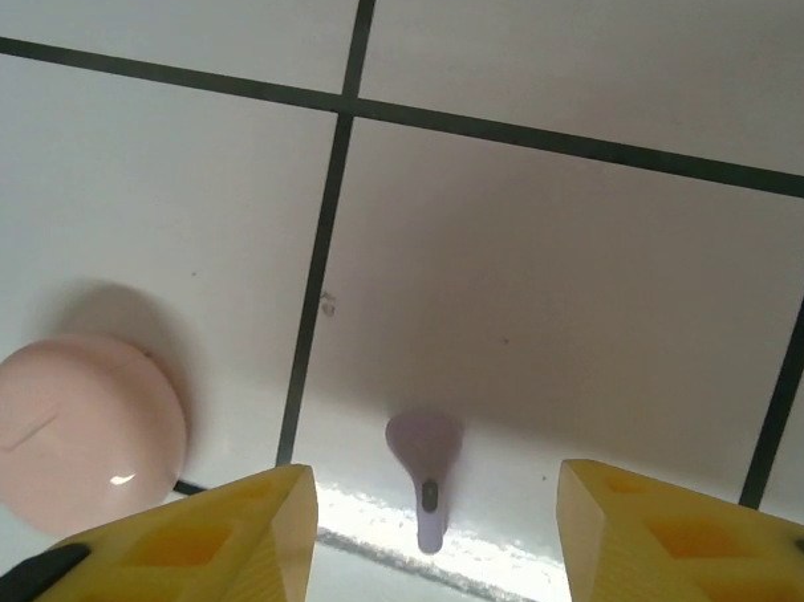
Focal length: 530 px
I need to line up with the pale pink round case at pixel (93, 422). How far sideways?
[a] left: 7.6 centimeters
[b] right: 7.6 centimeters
[a]
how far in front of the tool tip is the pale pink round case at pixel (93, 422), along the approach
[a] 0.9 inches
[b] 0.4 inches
[a]
